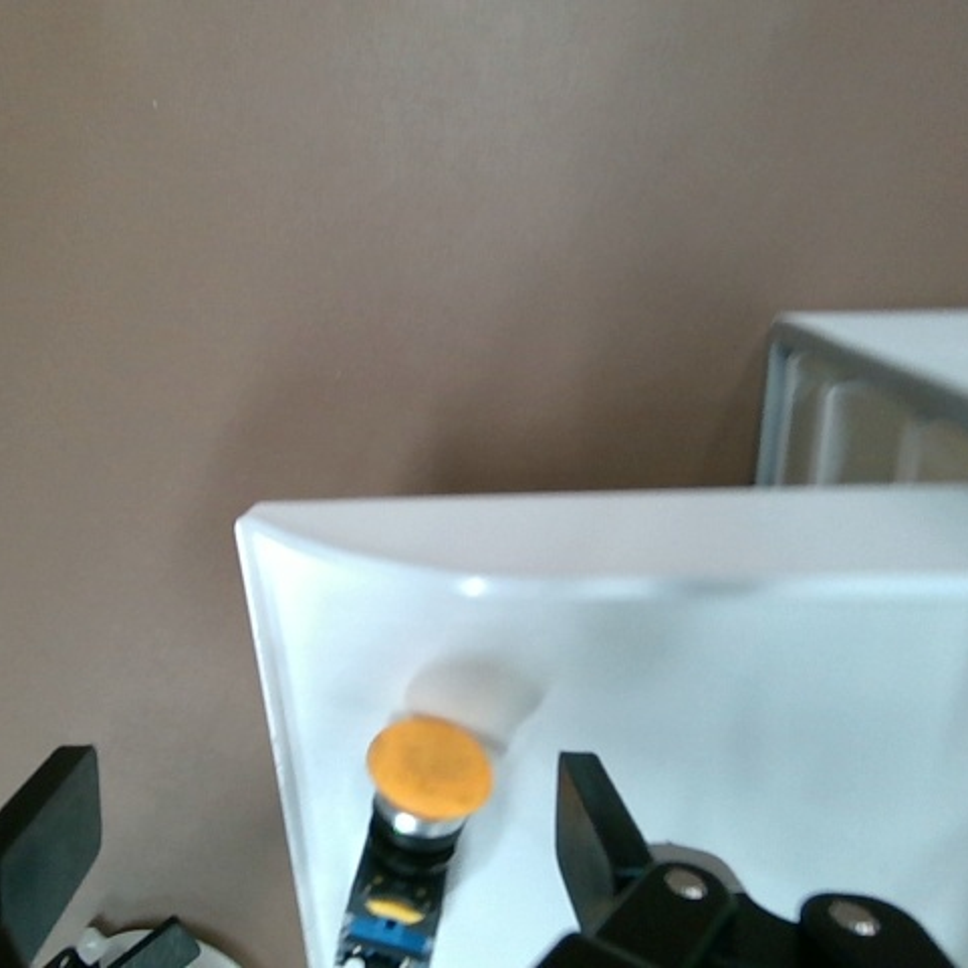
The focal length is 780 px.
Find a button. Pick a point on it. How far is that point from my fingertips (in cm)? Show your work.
Where the fingertips would meet: at (334, 771), depth ≈ 16.4 cm
Button: at (428, 777), depth ≈ 23.6 cm
Ahead = object depth − fingertip depth = 23.6 − 16.4 = 7.2 cm
Right of the fingertips ≈ 2.4 cm
Down from the fingertips ≈ 2.8 cm
Distance = √(ahead² + right² + down²) = √(7.2² + 2.4² + 2.8²) = 8.1 cm
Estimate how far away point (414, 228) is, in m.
0.400
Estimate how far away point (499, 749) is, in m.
0.247
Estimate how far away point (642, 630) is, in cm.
21.7
